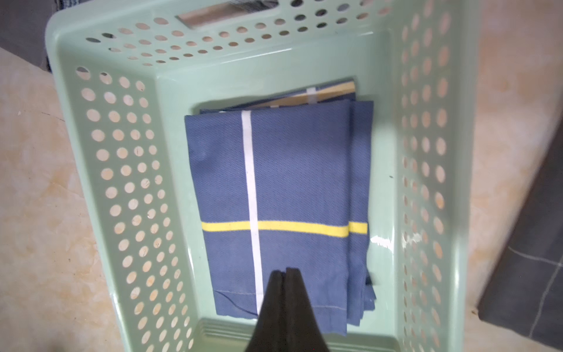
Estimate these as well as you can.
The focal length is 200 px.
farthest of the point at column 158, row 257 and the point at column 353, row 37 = the point at column 158, row 257
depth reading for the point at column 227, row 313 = 22.7 cm
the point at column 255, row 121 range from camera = 17.8 cm
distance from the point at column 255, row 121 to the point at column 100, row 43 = 12.6 cm
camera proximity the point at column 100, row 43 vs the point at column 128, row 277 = the point at column 100, row 43
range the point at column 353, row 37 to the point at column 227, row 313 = 29.4 cm
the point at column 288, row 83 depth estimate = 18.8 cm
